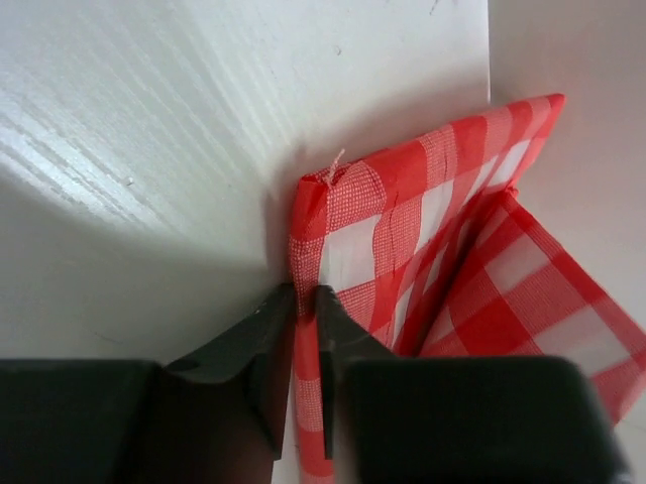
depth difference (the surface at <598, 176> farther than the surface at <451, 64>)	4.2 inches
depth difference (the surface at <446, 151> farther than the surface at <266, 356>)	3.6 inches
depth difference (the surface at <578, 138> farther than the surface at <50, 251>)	9.0 inches
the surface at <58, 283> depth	3.4 inches
